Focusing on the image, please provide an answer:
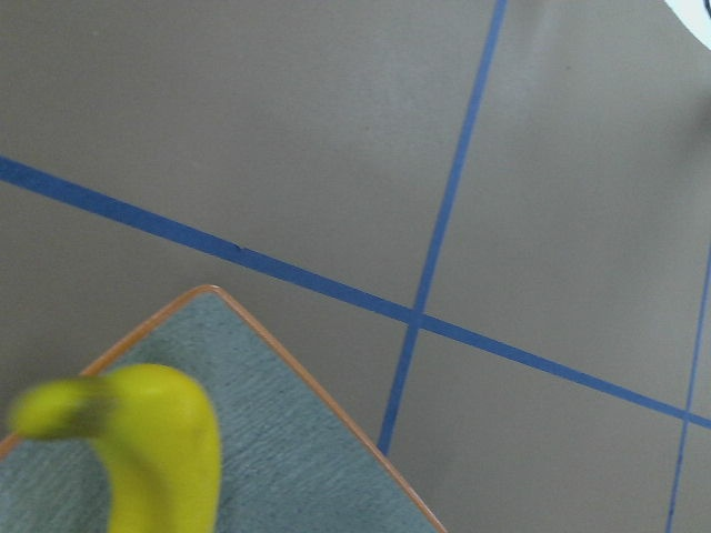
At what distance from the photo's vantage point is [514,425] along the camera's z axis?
0.41 meters

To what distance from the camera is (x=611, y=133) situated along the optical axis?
0.48 meters

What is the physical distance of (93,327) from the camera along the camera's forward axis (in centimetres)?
24.7

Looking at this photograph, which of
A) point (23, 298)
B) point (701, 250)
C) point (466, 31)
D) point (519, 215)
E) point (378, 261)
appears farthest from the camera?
point (701, 250)

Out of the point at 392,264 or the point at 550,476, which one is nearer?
the point at 392,264

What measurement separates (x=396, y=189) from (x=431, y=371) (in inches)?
5.08

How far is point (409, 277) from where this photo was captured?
13.80 inches

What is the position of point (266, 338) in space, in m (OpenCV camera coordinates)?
(-0.040, 0.031, 0.230)

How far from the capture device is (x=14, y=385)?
23.0 cm

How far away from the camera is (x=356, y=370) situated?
1.075 feet

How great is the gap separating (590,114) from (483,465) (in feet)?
1.04

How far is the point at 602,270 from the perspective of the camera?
47.2 cm

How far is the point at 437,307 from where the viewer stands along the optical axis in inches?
14.35

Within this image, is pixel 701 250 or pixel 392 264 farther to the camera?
pixel 701 250

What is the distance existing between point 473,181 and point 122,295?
25.2 centimetres

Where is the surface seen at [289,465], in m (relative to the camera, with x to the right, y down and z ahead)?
(-0.031, 0.094, 0.246)

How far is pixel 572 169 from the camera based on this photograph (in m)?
0.45

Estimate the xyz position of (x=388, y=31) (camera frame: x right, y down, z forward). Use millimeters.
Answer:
(22, -156, 339)

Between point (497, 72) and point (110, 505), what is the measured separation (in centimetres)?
37.2

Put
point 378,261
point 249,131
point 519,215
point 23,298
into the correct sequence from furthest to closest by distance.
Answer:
point 519,215 > point 378,261 > point 249,131 > point 23,298

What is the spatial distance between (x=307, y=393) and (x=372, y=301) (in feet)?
0.34

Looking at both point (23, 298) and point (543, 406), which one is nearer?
point (23, 298)

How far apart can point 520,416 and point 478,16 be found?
0.31m
